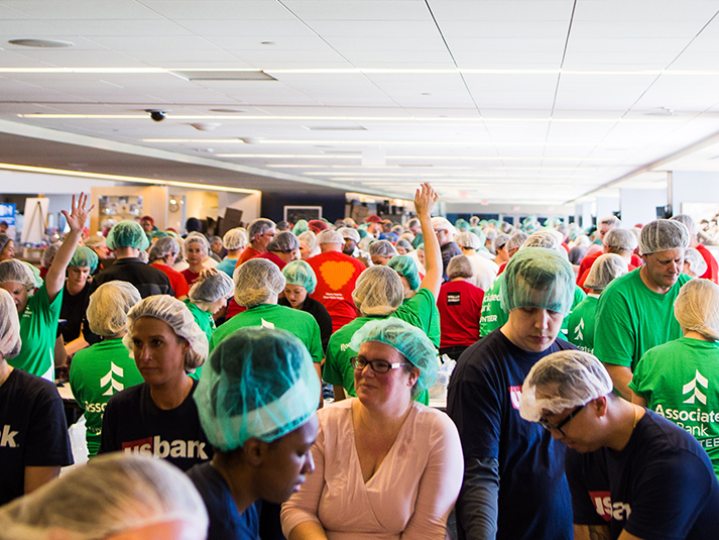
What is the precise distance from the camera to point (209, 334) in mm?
4145

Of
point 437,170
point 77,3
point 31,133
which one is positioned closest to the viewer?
point 77,3

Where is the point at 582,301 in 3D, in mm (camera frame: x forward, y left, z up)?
(4624, -1485, -208)

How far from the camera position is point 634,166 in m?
15.4

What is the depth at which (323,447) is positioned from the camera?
2172 millimetres

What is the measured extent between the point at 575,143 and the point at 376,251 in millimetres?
6525

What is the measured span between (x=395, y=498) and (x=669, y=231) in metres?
2.33

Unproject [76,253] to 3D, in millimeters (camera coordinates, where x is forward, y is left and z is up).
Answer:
(5495, 2201, 125)

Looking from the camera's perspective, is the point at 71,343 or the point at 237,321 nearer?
the point at 237,321

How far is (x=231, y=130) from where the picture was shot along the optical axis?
10.6 metres

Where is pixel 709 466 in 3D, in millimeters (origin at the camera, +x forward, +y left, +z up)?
(1803, -913, -513)

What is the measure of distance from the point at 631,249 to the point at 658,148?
6.67 m

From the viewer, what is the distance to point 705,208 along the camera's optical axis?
1329 cm

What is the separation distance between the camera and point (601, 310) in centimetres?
352

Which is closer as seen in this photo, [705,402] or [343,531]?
[343,531]

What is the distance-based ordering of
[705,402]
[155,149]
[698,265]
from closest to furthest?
[705,402]
[698,265]
[155,149]

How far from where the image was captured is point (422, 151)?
1326 cm

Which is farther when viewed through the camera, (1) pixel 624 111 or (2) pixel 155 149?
(2) pixel 155 149

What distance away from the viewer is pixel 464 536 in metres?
2.07

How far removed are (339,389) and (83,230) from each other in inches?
68.6

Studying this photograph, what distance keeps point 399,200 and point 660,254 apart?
31.8 metres

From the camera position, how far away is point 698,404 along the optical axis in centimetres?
275

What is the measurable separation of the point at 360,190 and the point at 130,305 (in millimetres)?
24781
